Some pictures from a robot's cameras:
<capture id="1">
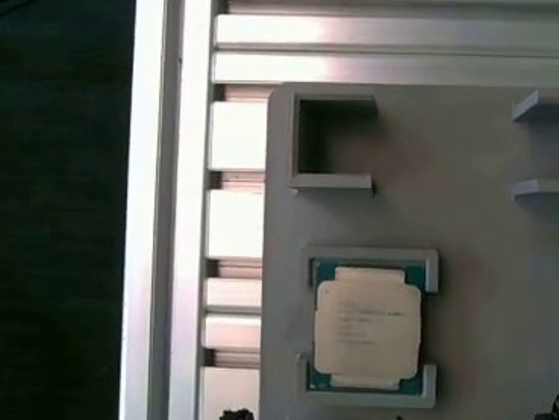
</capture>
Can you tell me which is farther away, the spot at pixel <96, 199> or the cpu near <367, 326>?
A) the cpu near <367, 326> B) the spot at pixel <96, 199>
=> B
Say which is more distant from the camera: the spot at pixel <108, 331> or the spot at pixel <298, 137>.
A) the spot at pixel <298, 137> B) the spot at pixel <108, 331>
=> B
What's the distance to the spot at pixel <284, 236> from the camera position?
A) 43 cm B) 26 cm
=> B
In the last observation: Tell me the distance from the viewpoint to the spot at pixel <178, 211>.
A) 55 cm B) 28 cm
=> B
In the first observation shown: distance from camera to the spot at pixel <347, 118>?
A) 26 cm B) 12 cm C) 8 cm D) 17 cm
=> A
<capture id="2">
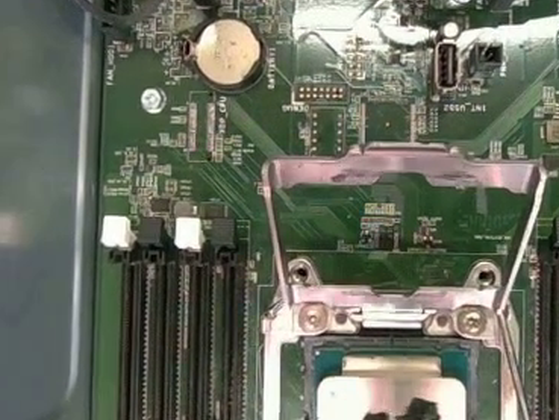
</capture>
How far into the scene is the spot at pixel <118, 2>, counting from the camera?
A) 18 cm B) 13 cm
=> A
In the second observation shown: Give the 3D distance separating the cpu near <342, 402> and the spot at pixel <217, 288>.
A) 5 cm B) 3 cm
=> A
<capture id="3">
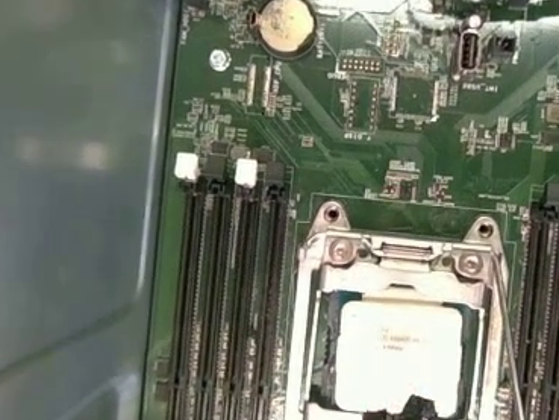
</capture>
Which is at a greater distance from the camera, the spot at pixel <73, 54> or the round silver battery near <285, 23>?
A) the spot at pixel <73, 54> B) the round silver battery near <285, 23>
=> B
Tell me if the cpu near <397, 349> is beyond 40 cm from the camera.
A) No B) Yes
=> A
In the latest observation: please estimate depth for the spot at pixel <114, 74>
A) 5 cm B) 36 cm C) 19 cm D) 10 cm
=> C
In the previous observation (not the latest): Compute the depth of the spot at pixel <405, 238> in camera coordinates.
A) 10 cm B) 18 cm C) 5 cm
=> B
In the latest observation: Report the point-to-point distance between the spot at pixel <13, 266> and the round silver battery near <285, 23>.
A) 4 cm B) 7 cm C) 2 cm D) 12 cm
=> D
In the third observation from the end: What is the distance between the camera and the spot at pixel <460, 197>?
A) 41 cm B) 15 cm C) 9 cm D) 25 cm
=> D
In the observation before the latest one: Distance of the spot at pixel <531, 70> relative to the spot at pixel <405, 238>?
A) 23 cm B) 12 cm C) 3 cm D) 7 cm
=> D
